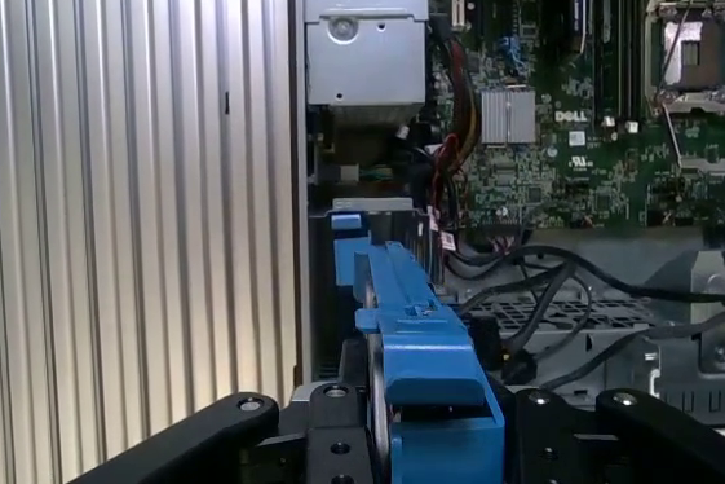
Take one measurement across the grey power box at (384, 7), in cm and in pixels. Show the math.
Real size ≈ 6.5 cm
Opposite edges: (305, 7), (428, 7)
Size in pixels = 428 − 305 = 123 px
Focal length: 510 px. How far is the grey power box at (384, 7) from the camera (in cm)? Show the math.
Depth = focal length × real size / size in pixels = 510 × 6.5 / 123 = 27.0 cm
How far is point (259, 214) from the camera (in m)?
0.455
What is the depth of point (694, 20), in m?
0.423
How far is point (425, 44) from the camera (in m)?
0.280
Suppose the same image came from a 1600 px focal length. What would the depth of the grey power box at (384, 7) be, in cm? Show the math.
Depth = focal length × real size / size in pixels = 1600 × 6.5 / 123 = 84.6 cm
